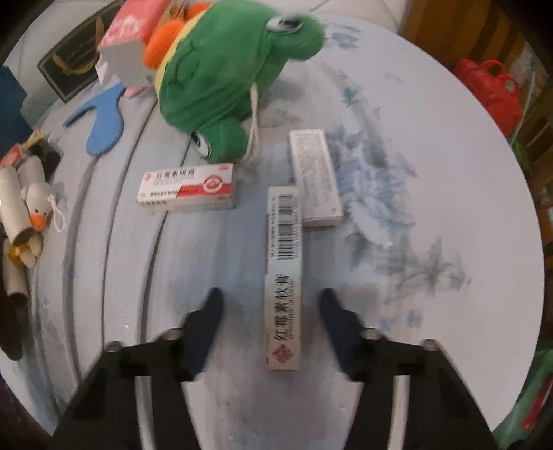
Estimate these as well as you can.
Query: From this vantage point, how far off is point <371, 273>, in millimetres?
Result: 129 mm
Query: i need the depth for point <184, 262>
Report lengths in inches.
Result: 5 in
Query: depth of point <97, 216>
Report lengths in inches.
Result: 6 in
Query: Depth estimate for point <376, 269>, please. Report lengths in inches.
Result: 5 in
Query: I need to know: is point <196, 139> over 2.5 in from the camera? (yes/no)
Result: yes
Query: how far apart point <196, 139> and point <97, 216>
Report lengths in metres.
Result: 0.12 m
